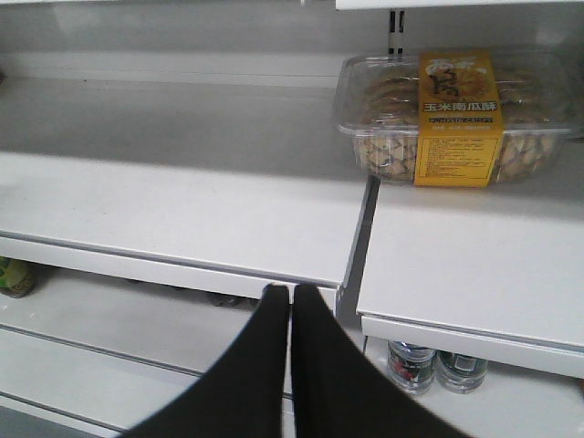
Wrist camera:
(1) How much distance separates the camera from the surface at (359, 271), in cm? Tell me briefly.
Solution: The surface at (359, 271) is at a depth of 43.9 centimetres.
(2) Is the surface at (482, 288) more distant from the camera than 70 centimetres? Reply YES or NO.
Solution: NO.
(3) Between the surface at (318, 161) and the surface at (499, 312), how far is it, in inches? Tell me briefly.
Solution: The surface at (318, 161) lies at a distance from the surface at (499, 312) of about 10.7 inches.
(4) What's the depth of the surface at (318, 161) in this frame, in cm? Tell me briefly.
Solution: The depth of the surface at (318, 161) is 56.1 centimetres.
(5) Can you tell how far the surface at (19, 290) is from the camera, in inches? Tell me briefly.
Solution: From the lens, the surface at (19, 290) is about 34.0 inches away.
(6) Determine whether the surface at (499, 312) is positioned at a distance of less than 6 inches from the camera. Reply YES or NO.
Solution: NO.
